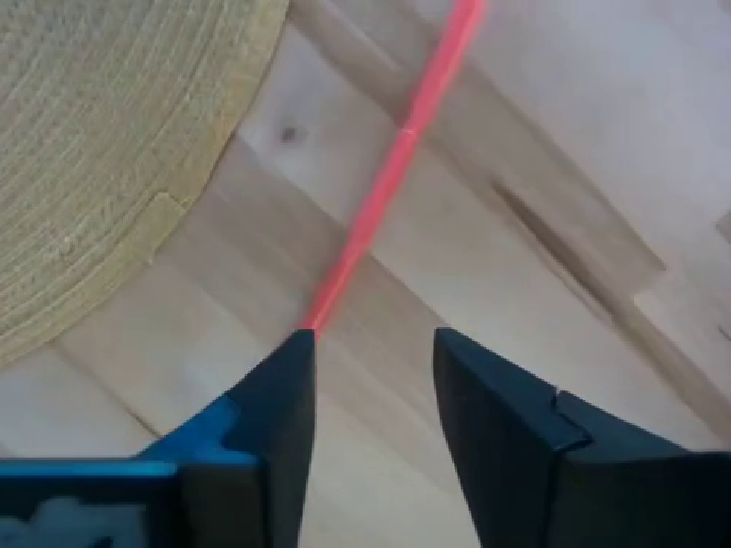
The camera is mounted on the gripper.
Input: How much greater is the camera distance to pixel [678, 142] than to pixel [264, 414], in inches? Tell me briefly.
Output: Pixel [678, 142] sits 3.0 inches further back.
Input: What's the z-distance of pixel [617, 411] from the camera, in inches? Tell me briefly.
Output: The depth is 6.4 inches.
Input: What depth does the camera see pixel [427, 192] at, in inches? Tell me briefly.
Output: Looks like 5.7 inches.
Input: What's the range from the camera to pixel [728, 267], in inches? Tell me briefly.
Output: Pixel [728, 267] sits about 6.0 inches away.
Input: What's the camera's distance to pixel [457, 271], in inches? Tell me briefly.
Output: Its depth is about 6.0 inches.
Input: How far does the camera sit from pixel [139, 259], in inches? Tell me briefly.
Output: Maybe 5.8 inches.
